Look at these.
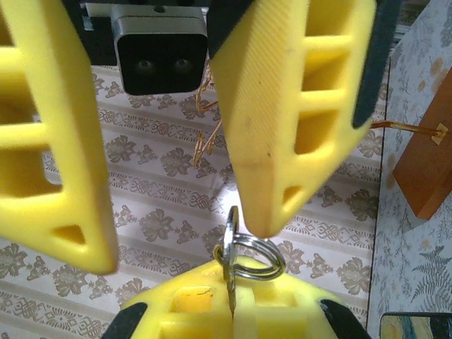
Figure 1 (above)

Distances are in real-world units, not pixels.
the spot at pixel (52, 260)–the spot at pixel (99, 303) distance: 0.134 metres.
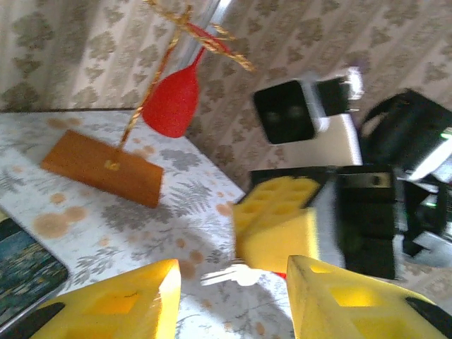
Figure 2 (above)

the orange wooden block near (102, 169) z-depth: 0.524 metres.
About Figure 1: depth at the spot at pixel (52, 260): 0.556 metres.
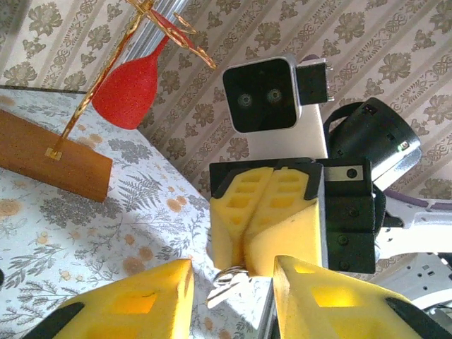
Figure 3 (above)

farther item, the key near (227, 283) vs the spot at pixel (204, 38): The spot at pixel (204, 38).
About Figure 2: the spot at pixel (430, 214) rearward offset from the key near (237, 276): 0.108 metres.
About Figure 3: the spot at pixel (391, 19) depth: 0.612 metres.
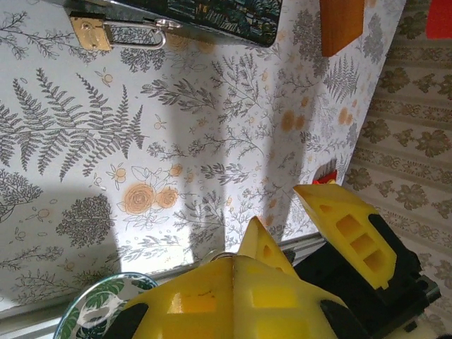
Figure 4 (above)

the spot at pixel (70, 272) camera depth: 0.300 metres.
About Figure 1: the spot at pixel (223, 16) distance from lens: 0.080 metres.
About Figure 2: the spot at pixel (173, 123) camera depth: 0.460 metres.
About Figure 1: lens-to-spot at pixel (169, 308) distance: 0.064 metres.
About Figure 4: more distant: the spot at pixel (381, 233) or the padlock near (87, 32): The padlock near (87, 32).
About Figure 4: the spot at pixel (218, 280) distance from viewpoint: 0.074 metres.
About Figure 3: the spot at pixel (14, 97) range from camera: 0.553 metres.
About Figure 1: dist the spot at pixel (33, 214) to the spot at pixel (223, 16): 0.070 metres.
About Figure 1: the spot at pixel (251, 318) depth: 0.061 metres.
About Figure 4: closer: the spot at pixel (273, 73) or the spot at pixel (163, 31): The spot at pixel (163, 31).
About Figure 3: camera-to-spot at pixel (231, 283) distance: 0.101 metres.
